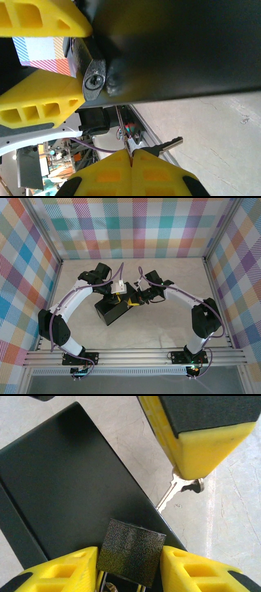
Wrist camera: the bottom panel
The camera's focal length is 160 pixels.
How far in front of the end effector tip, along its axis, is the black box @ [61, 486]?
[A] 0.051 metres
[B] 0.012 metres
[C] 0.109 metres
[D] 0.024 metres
[D] 0.024 metres
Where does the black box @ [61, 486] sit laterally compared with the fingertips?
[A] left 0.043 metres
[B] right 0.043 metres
[A] left 0.043 metres
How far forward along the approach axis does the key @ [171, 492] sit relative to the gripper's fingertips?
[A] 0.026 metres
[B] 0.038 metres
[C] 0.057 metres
[A] 0.026 metres
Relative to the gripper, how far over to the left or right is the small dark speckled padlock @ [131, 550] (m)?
Right 0.001 metres.
